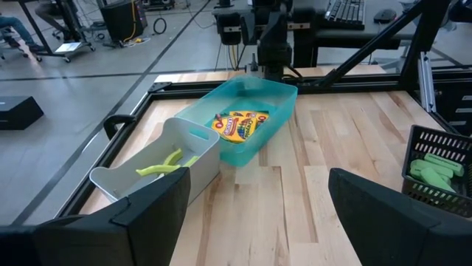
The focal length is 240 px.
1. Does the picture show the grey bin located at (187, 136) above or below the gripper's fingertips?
above
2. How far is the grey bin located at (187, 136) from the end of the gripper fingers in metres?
around 0.408 m
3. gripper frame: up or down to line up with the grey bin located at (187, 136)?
down
